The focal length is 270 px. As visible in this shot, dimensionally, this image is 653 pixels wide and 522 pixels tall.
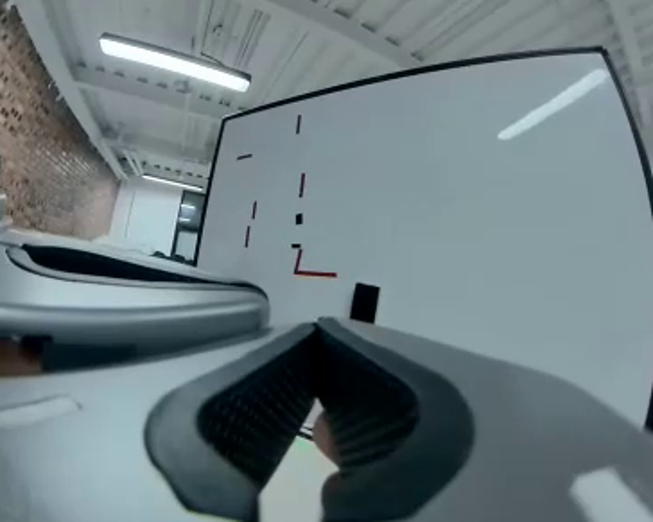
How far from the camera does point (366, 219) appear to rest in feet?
2.005

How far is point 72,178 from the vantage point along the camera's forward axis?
2.444 metres

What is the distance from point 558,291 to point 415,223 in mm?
315

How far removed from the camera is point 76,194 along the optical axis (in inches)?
104.95

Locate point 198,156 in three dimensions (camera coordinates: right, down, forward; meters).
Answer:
(-1.808, -1.381, 3.328)

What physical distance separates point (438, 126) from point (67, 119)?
3.477 meters

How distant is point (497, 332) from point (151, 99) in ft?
10.898

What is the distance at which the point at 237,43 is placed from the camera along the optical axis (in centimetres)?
166.8

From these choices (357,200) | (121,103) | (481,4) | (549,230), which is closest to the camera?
(549,230)

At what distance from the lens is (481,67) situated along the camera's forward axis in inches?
19.30

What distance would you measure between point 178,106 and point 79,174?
1741 mm

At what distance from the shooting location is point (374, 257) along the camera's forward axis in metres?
0.599

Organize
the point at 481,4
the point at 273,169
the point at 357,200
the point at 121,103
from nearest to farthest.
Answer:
the point at 357,200, the point at 273,169, the point at 481,4, the point at 121,103

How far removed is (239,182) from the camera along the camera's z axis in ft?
2.611

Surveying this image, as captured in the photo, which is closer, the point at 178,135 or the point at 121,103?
the point at 121,103

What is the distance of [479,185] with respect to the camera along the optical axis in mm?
504

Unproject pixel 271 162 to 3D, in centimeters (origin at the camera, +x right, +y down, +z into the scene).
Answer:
(-16.2, -28.5, 74.5)

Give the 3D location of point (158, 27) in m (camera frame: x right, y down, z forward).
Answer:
(-1.399, -1.809, 1.421)

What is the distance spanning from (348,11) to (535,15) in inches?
55.42

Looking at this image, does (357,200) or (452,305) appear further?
(357,200)

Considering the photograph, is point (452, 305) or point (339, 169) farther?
point (339, 169)

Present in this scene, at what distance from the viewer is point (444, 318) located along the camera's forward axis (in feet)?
1.737

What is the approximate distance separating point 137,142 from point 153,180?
60.9cm
